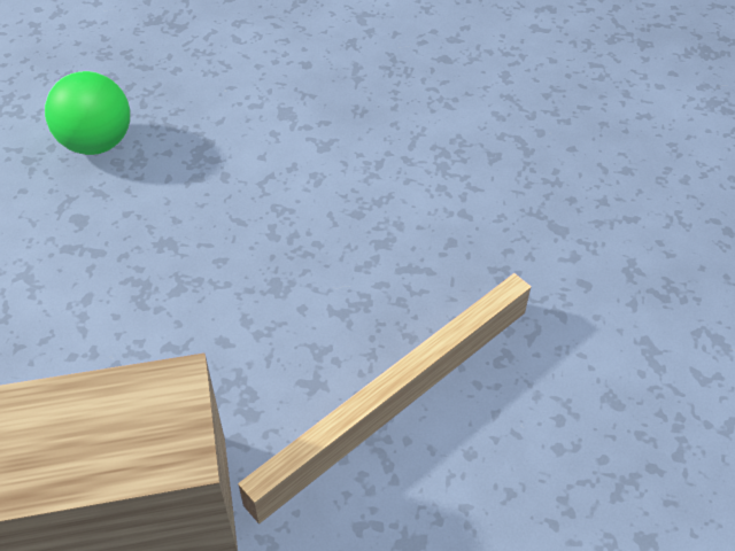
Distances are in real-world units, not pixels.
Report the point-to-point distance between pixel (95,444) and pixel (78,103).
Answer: 8.3 in
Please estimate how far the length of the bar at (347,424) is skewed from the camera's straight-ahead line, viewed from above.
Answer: 48°
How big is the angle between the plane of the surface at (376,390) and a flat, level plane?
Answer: 0°
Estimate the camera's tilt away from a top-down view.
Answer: 38°
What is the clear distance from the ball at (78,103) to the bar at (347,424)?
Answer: 7.8 in
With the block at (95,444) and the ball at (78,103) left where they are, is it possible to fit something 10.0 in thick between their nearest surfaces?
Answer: nope
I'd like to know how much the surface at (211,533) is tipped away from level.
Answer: 90°
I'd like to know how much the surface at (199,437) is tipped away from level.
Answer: 0°
